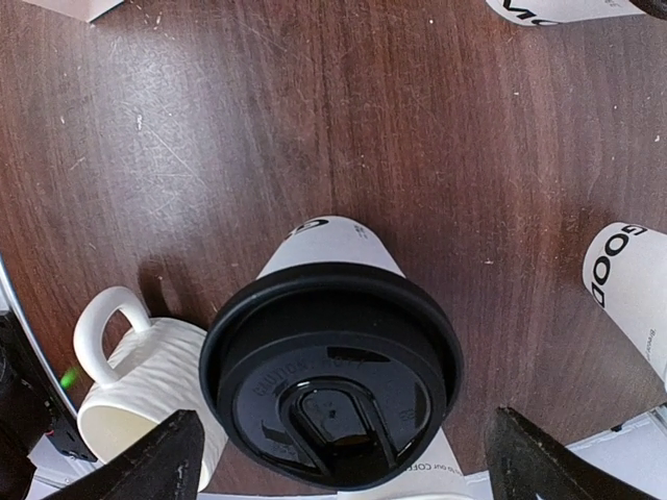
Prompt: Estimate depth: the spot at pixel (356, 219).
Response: 203 millimeters

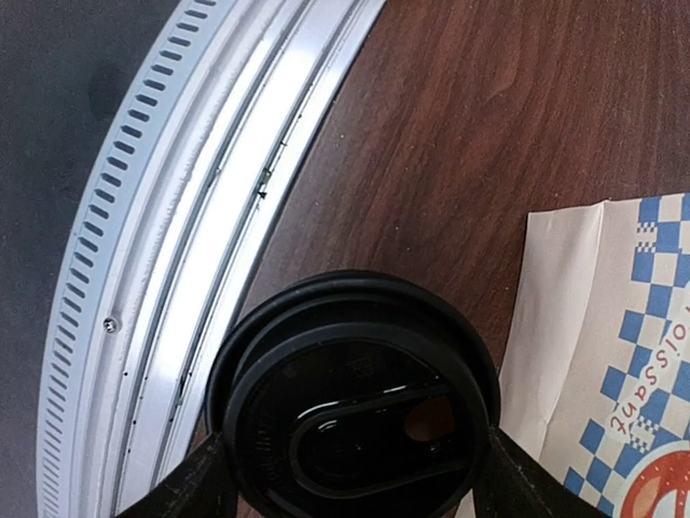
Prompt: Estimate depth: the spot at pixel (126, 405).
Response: 204 millimeters

